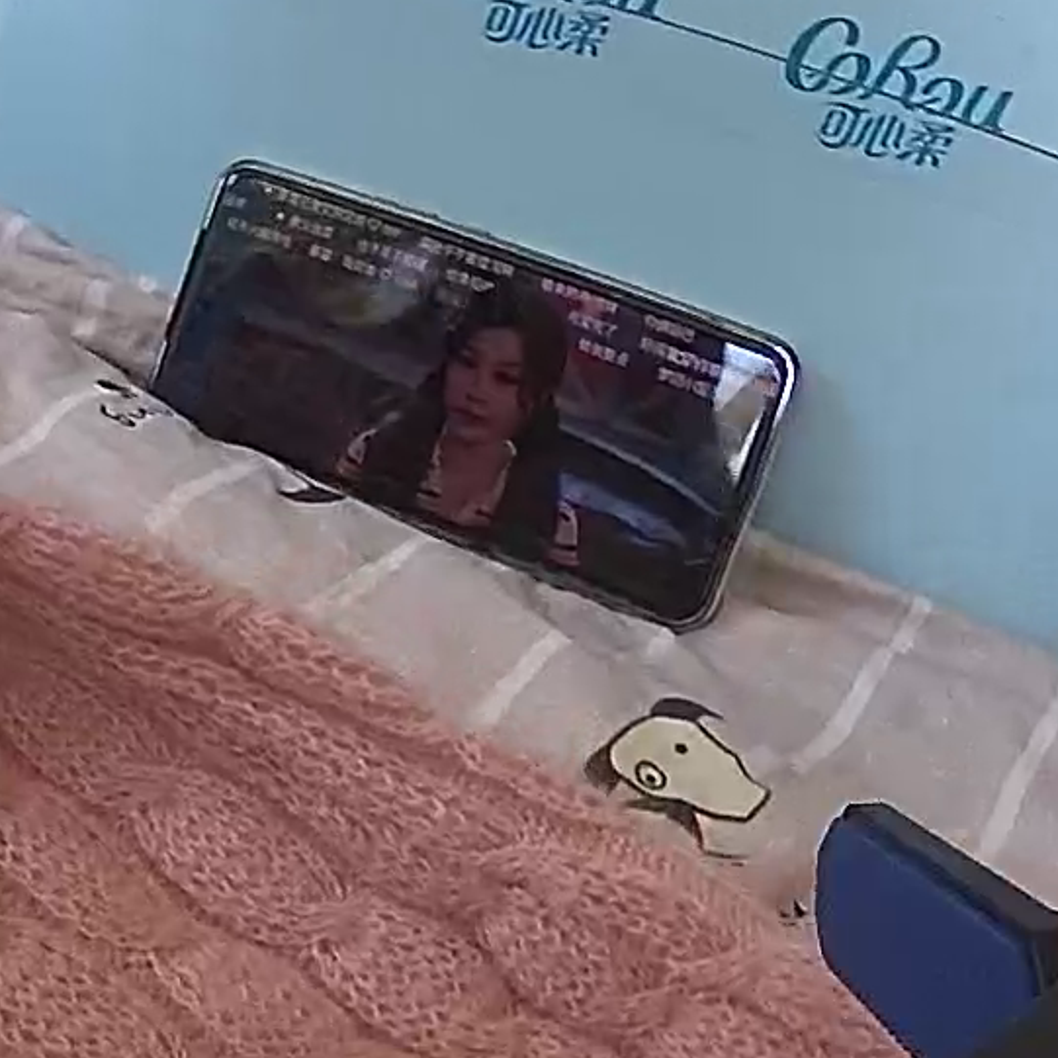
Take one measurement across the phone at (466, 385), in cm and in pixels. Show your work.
Physical size ≈ 16.0 cm
Opposite edges: (185, 280), (756, 495)
Size in the image = √((756 − 185)² + (495 − 280)²) = 610 px
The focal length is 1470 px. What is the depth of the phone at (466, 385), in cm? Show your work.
Depth = focal length × physical size ÷ size in the image = 1470 × 16.0 ÷ 610 = 38.6 cm
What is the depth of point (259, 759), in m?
0.167
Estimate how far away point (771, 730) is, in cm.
32.2
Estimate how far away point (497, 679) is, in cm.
28.1
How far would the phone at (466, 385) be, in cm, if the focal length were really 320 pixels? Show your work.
Depth = focal length × physical size ÷ size in the image = 320 × 16.0 ÷ 610 = 8.4 cm
